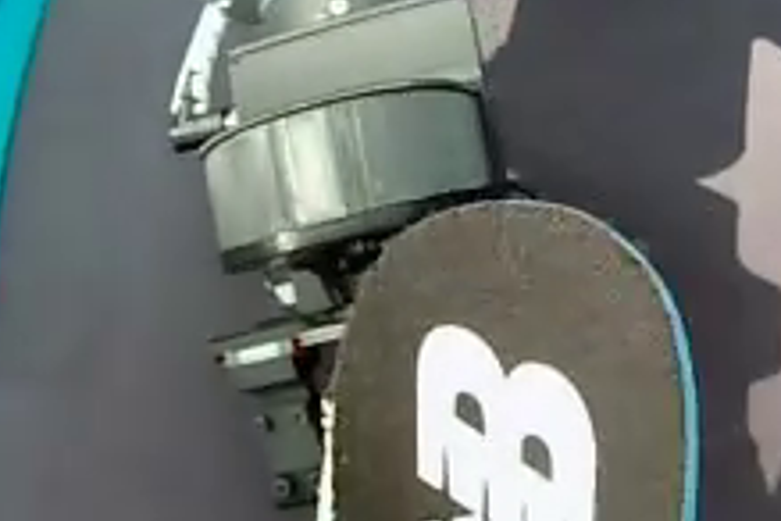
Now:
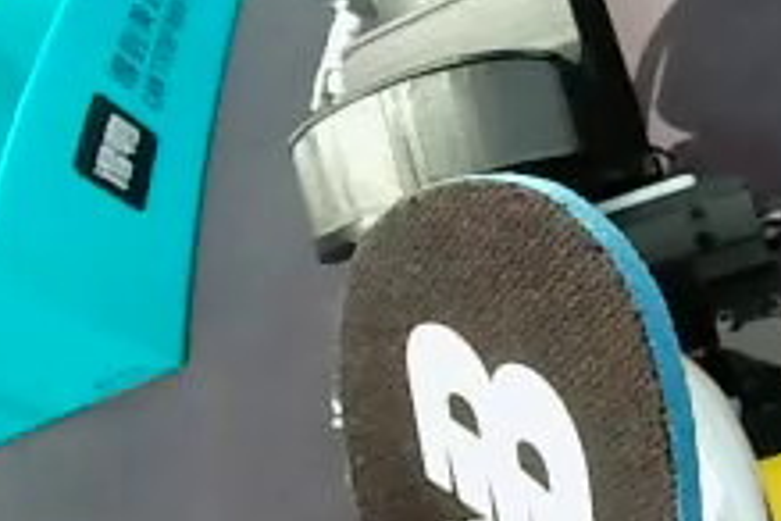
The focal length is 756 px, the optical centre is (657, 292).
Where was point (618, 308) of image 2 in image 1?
[649, 319]
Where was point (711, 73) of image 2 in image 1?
[537, 116]
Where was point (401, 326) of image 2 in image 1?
[417, 328]
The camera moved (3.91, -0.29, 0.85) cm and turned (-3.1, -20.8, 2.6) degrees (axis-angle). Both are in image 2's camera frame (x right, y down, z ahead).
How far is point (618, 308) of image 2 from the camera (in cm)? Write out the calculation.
Match in image 1: (649, 319)
Lens distortion: small
Without the rotation = (649, 319) rotated by (3.1, 20.8, -2.6) degrees = (935, 272)
Disparity in x = 935 - 618 = 317 px
Pixels from centre = 935 - 657 = 278 px
Depth = (focal length * move right - pixels from centre * move ahead) / disparity = (756 * 3.91 - 278 * 0.85) / 317 = (2955.96 - 236.3) / 317 = 2719.66 / 317 = 8.6 cm
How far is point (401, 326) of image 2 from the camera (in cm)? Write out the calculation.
Match in image 1: (417, 328)
Lens distortion: too large to triangulate
Depth by eye ~ 9.9 cm
